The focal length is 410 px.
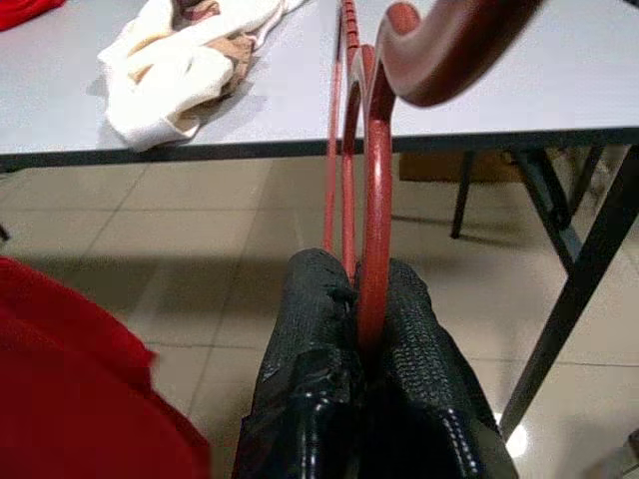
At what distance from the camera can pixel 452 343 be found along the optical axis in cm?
6.7

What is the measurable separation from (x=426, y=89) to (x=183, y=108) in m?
0.314

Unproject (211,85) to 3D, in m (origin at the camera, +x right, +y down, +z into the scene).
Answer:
(-0.092, -0.127, 0.339)

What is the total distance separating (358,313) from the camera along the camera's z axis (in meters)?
0.067

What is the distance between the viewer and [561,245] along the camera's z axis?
0.525 meters

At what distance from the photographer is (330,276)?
7.8cm

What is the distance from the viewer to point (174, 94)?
31.8 centimetres

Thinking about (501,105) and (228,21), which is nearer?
(501,105)

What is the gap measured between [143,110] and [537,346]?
60.7cm

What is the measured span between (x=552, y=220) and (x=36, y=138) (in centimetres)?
60.1

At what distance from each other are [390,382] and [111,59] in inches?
18.33

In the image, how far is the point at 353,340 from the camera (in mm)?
64

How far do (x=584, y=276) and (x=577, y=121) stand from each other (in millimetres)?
267

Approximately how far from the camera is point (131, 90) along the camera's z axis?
339 millimetres

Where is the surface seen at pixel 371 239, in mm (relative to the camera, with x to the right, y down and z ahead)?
(8, 1, 65)

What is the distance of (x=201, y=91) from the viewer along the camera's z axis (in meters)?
0.333

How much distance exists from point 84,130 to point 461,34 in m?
0.389

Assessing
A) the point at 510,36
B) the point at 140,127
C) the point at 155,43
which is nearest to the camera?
the point at 510,36

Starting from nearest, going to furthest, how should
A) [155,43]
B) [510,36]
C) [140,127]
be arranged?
[510,36] → [140,127] → [155,43]

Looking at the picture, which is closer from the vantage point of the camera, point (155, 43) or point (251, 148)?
point (251, 148)

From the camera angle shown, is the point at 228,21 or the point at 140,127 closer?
the point at 140,127

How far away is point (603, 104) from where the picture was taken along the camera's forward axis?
1.007 ft

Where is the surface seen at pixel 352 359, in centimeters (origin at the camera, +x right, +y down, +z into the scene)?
(0.5, 1.8, 6.0)
